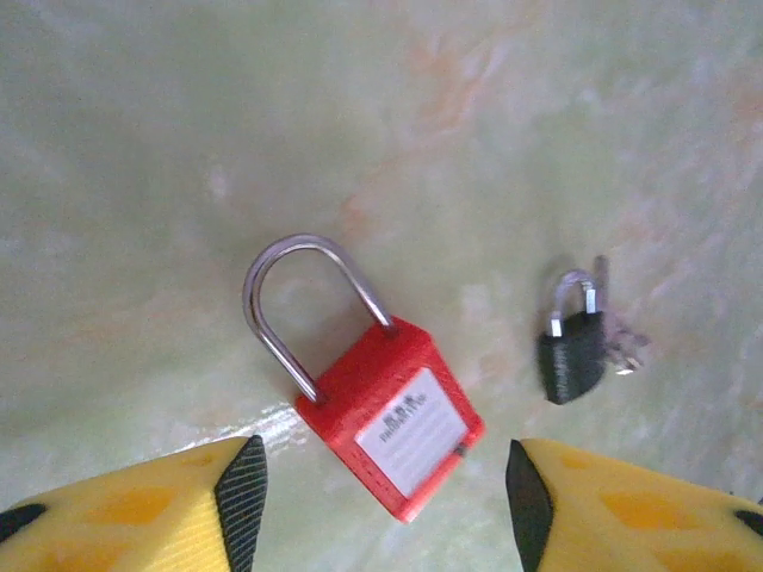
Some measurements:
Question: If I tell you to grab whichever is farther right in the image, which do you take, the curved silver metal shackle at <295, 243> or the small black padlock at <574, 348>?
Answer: the small black padlock

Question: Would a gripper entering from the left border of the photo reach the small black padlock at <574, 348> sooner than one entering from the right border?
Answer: no

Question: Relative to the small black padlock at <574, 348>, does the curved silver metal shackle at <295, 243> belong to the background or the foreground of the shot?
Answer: the foreground

